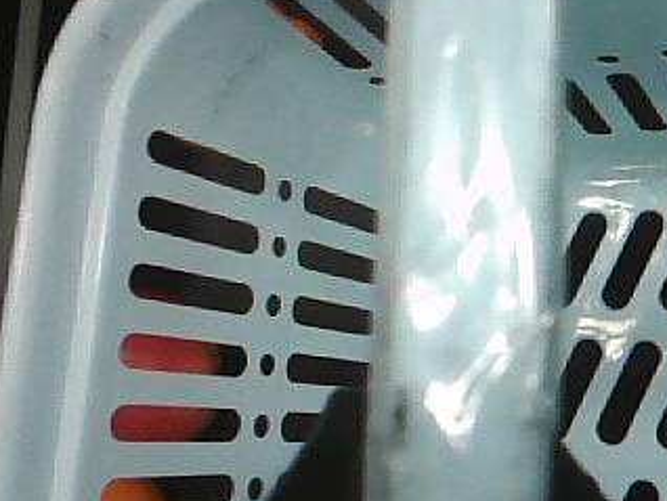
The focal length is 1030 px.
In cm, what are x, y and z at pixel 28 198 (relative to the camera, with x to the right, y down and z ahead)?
(-6.6, -1.2, 23.3)

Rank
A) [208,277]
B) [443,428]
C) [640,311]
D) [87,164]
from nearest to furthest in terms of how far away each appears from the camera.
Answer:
1. [443,428]
2. [87,164]
3. [208,277]
4. [640,311]

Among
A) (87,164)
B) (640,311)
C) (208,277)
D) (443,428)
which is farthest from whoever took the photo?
(640,311)

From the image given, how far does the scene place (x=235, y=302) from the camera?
0.285 meters

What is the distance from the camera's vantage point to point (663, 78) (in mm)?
260

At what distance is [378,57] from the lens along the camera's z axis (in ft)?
0.883

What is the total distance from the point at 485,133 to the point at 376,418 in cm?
2.3

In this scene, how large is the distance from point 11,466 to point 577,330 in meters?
0.172

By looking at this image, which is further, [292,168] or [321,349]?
[321,349]

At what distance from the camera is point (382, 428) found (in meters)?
0.077

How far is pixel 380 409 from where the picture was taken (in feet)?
0.255

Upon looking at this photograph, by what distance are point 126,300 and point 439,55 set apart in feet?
0.586

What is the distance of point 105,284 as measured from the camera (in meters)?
0.240

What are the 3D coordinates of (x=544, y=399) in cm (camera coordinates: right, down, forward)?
(1.5, 1.1, 7.6)

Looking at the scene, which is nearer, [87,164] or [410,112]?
[410,112]

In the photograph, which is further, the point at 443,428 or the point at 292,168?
the point at 292,168

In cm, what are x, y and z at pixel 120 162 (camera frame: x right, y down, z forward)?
(-4.8, -2.0, 23.9)

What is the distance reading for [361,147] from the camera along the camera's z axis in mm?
309

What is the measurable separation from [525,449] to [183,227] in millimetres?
198

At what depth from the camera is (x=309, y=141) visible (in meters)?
0.285

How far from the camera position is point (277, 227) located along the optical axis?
29.4 cm

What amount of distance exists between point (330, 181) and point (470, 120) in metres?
0.227

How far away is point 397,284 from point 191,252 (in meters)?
0.192
